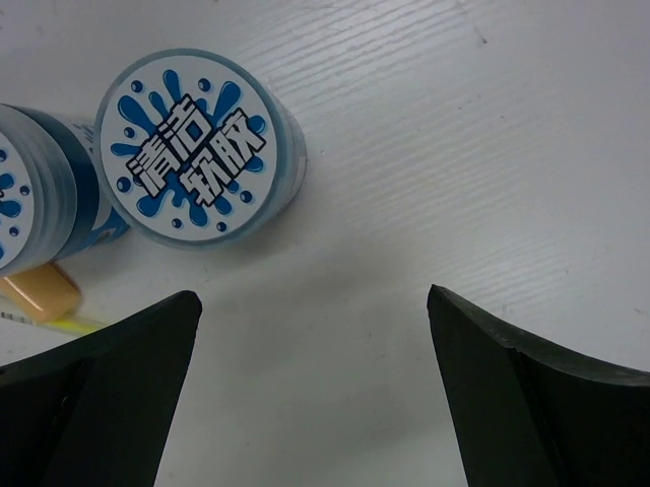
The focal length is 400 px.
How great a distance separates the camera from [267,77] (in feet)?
0.617

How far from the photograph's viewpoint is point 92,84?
191 millimetres

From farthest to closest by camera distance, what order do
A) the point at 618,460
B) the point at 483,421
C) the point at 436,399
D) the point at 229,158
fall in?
the point at 436,399 > the point at 229,158 > the point at 483,421 > the point at 618,460

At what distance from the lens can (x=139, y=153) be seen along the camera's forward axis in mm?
129

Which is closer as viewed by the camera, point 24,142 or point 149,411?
point 149,411

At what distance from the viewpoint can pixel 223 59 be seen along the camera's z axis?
122 mm

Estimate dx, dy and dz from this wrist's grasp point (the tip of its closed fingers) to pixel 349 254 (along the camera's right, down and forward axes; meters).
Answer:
(0.017, -0.015, 0.055)

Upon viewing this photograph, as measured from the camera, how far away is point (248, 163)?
5.05 inches

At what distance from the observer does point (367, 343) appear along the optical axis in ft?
0.700

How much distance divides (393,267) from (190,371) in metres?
0.124

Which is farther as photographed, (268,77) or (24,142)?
(268,77)

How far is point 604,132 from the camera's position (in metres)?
0.189

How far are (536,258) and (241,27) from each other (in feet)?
0.597

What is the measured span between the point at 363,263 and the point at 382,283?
0.015 m

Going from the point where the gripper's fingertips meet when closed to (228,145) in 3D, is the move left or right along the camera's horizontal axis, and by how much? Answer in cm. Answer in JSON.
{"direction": "left", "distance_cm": 2.6}

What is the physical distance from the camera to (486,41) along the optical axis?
0.183 metres

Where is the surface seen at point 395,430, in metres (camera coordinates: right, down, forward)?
(0.039, 0.103, 0.223)

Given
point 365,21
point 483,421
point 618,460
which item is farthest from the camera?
point 365,21

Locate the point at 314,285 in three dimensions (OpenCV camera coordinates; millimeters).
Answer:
(-6, 20, 208)

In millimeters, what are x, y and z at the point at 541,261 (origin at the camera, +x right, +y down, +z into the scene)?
(109, 8, 202)

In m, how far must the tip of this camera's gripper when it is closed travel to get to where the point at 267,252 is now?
0.063

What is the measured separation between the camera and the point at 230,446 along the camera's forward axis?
228 mm

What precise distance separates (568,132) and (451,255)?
80 mm

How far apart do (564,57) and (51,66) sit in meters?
0.242

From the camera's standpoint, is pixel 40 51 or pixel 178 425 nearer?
pixel 40 51

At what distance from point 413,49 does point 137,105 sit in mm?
125

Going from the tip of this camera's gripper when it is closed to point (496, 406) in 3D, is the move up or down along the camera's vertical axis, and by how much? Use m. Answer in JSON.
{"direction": "down", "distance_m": 0.017}
